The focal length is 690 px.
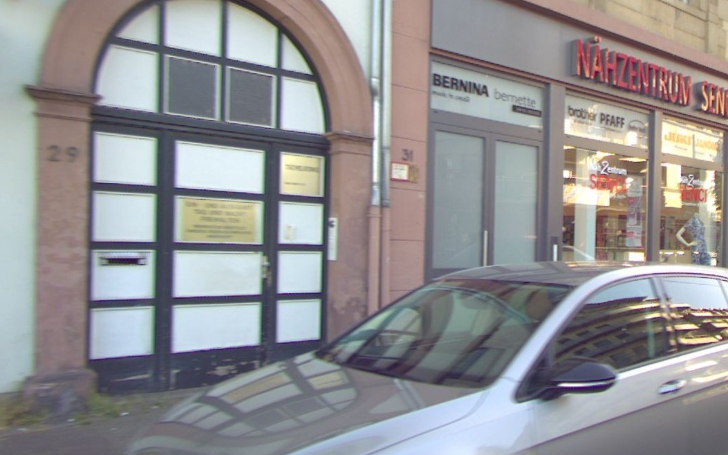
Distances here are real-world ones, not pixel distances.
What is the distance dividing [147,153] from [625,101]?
22.8 feet

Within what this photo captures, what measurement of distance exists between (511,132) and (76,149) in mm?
5000

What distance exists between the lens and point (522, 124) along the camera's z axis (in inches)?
348

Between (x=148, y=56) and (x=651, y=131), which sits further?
(x=651, y=131)

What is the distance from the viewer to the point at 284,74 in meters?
7.14

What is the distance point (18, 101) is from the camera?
5.84m

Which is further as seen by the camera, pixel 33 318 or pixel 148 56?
pixel 148 56

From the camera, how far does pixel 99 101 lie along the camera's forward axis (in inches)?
246

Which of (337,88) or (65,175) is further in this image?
(337,88)

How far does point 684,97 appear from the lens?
1054cm

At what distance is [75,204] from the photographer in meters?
5.99

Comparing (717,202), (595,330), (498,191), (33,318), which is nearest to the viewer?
(595,330)

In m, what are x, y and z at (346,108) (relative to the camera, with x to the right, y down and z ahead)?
(-0.17, -1.21, 7.36)

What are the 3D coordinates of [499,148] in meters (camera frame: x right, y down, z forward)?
(1.75, -0.98, 8.68)

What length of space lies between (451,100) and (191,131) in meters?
3.21

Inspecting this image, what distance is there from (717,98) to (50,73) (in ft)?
32.9

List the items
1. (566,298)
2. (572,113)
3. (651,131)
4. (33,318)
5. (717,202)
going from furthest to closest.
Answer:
(717,202) → (651,131) → (572,113) → (33,318) → (566,298)

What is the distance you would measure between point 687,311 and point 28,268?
16.3 feet

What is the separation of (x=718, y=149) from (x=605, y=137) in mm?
3409

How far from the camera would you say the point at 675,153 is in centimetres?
1069

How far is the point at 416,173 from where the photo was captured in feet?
25.6

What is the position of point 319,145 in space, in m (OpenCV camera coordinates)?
(-0.44, -0.83, 7.44)

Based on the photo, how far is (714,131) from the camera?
11.6 m
